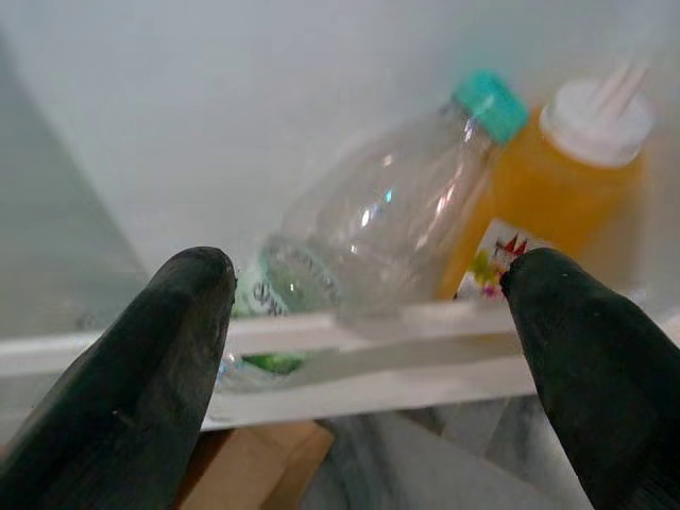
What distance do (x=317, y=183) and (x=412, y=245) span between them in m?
0.052

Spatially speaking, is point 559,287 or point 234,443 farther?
point 234,443

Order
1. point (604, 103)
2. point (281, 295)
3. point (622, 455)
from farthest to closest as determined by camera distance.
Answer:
point (281, 295)
point (604, 103)
point (622, 455)

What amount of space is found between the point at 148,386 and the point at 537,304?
0.073m

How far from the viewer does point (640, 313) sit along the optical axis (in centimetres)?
7.0

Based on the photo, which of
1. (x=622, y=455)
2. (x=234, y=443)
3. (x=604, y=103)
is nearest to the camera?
(x=622, y=455)

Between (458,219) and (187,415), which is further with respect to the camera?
(458,219)

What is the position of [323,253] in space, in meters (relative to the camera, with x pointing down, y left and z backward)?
(0.002, 0.007, -0.198)

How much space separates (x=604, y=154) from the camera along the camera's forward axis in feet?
0.430

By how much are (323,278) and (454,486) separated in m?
0.458

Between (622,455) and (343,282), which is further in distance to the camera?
(343,282)

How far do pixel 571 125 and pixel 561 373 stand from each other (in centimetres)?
8.7

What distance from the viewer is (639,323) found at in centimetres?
6.8

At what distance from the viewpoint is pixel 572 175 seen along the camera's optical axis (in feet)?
0.459

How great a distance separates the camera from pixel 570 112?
0.432ft

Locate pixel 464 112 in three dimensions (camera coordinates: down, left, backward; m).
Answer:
(-0.053, -0.049, -0.164)

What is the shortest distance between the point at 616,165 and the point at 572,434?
0.097m

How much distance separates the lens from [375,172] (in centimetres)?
18.3

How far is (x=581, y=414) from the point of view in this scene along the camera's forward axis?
72mm

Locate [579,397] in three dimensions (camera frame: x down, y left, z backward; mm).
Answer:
(26, -41, -72)

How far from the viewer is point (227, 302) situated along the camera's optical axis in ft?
0.314

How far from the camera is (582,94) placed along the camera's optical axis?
0.437ft

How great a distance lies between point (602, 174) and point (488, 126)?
0.041 meters
